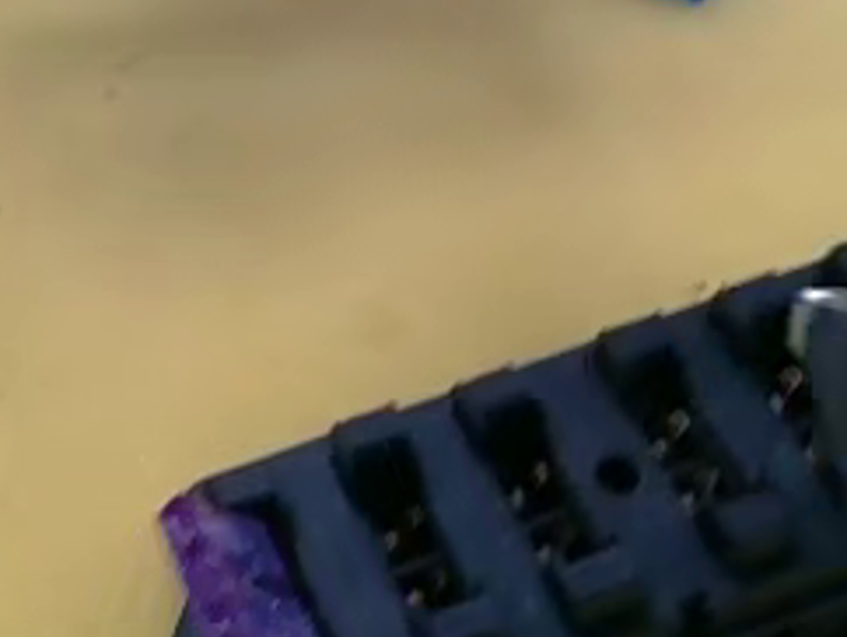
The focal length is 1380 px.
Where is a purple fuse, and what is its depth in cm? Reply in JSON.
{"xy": [246, 614], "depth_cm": 14.7}
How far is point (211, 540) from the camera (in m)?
0.155
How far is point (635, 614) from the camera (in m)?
0.143
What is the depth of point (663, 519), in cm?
15.0
